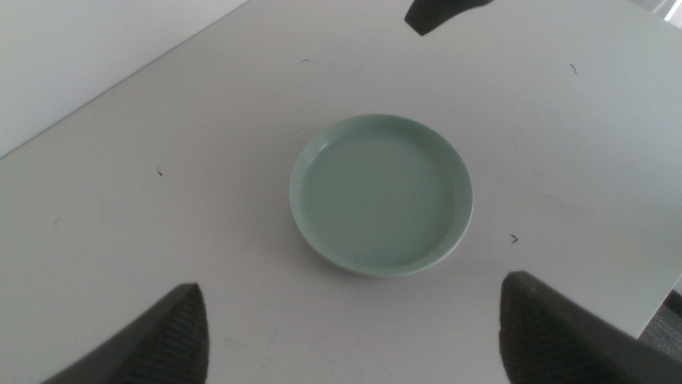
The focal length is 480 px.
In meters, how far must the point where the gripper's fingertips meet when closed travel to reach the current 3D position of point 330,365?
0.334

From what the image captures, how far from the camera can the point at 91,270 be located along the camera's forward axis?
49.2 centimetres

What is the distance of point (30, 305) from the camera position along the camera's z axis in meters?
0.472

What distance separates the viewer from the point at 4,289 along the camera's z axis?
481 millimetres

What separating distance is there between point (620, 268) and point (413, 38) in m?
0.384

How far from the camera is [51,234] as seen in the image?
515mm

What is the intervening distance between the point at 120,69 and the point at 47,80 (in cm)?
8.8

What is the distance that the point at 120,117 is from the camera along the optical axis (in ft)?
1.973

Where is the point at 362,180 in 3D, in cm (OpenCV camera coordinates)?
(2.5, -1.3, 53.7)

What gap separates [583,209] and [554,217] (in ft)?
0.105

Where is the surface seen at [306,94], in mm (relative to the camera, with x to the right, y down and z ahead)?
(-44, -127, 625)

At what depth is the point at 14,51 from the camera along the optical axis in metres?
0.482

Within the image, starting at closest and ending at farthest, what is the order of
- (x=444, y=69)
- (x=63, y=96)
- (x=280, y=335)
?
(x=280, y=335), (x=63, y=96), (x=444, y=69)

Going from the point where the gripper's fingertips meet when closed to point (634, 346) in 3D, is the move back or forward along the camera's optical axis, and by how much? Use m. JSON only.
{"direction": "back", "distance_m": 0.038}

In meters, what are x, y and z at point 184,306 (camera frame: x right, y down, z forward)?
(-0.034, 0.025, 0.105)

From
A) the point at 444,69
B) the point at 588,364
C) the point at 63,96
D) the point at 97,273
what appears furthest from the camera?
the point at 444,69

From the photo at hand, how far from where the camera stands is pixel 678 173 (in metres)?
0.520

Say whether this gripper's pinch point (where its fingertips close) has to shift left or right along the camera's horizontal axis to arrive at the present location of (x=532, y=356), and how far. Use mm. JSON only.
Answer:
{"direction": "right", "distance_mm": 37}

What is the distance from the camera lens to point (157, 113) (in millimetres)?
610

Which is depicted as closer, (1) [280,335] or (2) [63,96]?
(1) [280,335]

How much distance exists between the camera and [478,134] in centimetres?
56.7

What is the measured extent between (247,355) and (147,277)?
0.135 m

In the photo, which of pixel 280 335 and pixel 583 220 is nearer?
pixel 280 335

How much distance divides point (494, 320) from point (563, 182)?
0.177 m

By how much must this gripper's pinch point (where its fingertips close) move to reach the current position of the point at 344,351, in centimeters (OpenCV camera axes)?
(0.0, 11.3, 31.7)

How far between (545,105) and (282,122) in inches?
12.54

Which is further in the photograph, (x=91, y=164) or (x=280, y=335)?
(x=91, y=164)
